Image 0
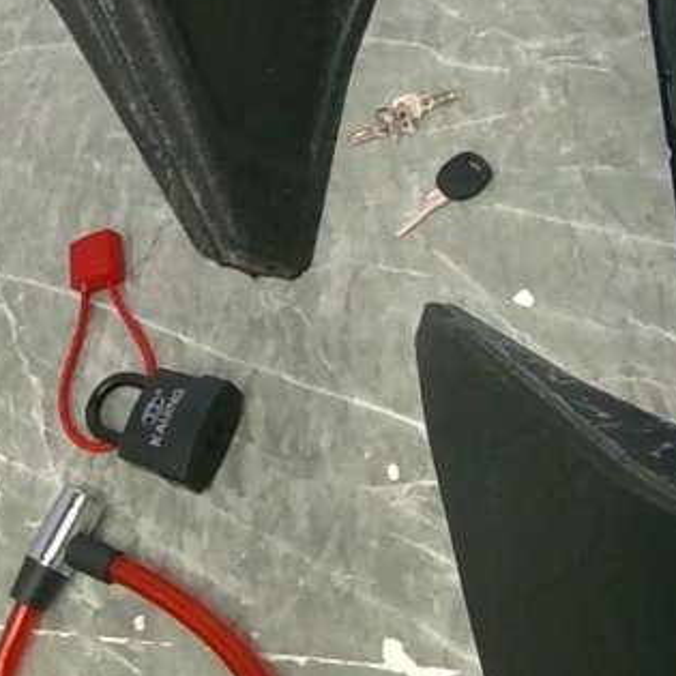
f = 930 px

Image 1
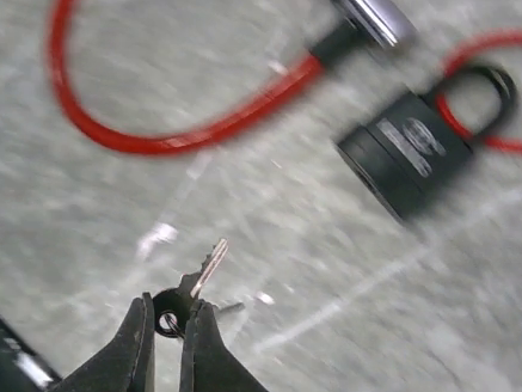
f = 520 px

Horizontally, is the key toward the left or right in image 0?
right
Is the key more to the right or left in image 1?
left
